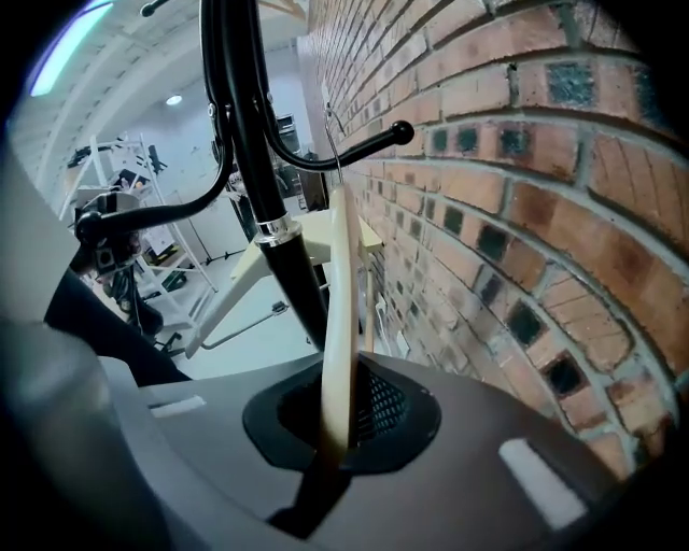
Is it the spot at pixel (368, 187) or the spot at pixel (440, 315) that's closer to the camera?
=> The spot at pixel (440, 315).
For this image, determine the depth of the spot at pixel (494, 229). Measure in mm.
=> 157 millimeters.
Where in the image can you see the black coat rack pole?
=> (250, 152)
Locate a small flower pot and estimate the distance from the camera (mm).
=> Not found.
